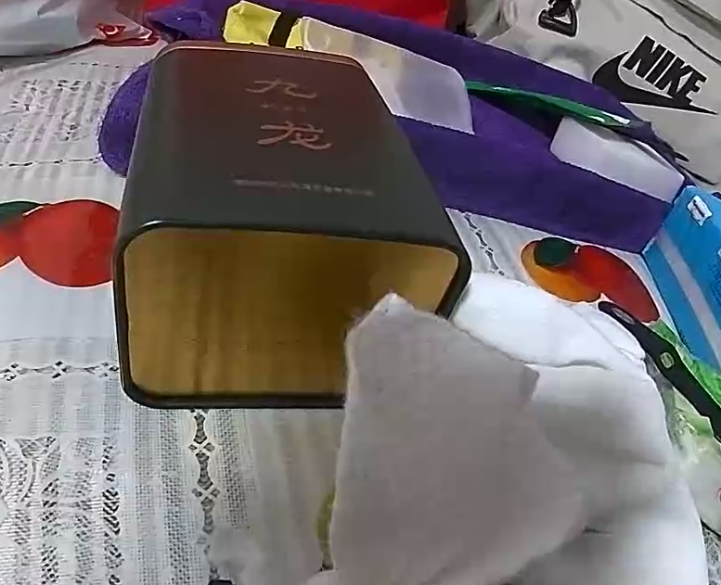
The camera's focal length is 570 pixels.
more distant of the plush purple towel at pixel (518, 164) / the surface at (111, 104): the plush purple towel at pixel (518, 164)
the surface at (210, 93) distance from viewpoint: 15.6 centimetres
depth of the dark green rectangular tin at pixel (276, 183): 12.6 centimetres
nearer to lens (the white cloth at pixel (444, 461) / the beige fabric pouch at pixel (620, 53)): the white cloth
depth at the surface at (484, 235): 25.6 centimetres
